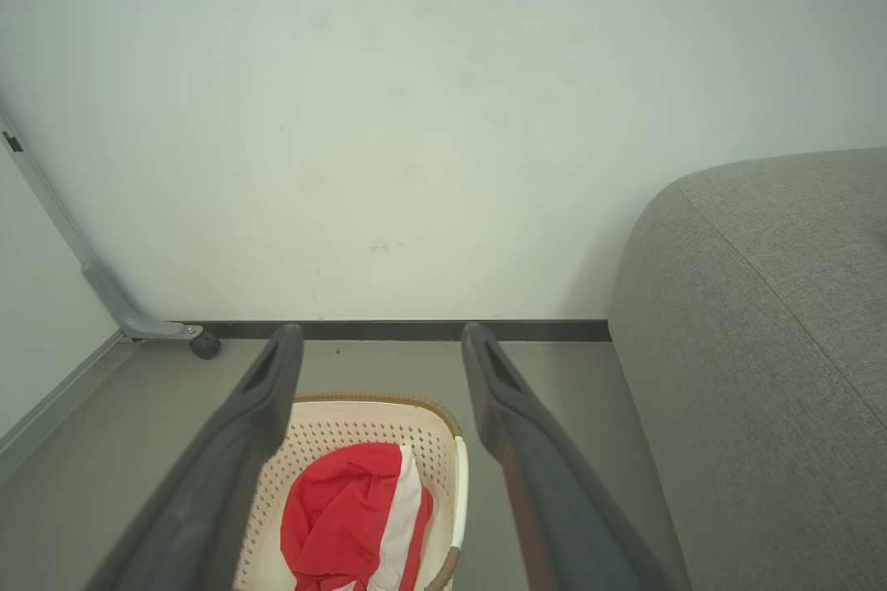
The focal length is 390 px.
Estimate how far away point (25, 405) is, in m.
0.681
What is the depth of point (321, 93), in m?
0.537
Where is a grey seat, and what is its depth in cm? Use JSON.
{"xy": [776, 345], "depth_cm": 25.2}
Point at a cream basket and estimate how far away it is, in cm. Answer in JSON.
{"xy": [357, 419], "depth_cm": 51.8}
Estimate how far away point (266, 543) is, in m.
0.508
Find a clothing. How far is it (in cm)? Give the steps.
Pixel: (353, 514)
Opposite edges: (282, 516), (430, 516)
Size in the image = 430 − 282 = 148 px
Real size ≈ 19.4 cm
Distance = focal length × real size ÷ size in the image = 390 × 19.4 ÷ 148 = 51.1 cm
